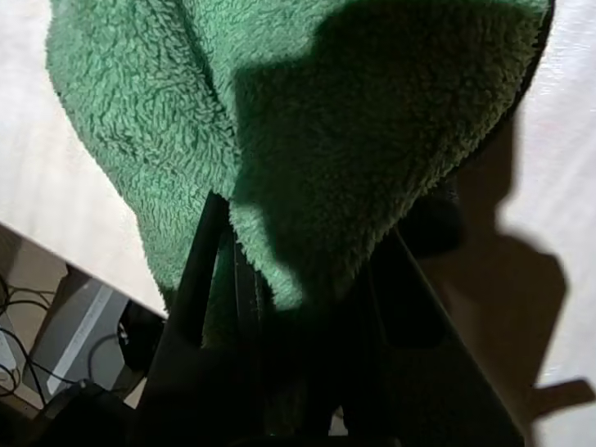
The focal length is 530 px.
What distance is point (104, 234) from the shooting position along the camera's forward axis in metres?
0.211

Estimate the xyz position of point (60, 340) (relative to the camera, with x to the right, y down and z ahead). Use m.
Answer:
(-0.409, 0.201, 0.884)

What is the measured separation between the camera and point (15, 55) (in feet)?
0.643

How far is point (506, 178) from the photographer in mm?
178

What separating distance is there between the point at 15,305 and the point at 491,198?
1174 millimetres

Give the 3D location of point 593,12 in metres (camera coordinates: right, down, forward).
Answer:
(0.087, -0.063, 0.162)

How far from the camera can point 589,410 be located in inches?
7.63

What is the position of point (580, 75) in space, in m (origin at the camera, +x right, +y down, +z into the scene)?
(0.086, -0.045, 0.167)

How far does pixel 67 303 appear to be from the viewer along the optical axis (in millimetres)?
882

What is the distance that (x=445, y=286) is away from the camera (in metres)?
0.192

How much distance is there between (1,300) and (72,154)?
1095mm

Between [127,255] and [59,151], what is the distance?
0.050 meters

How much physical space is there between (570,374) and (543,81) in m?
0.101

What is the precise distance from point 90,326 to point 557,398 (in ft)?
2.650

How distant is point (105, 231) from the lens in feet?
0.692

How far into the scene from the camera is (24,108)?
0.202m

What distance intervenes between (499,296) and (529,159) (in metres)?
0.048

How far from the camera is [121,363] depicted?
86.6 centimetres
